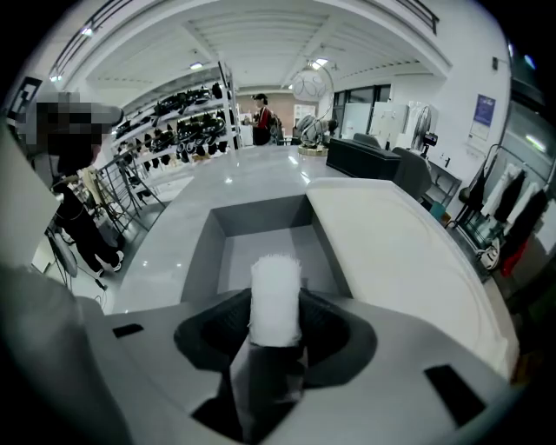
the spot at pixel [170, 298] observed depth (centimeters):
11.7
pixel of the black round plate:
No black round plate visible
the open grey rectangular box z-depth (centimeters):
16.9
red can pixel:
Not in frame
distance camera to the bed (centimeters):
Not visible
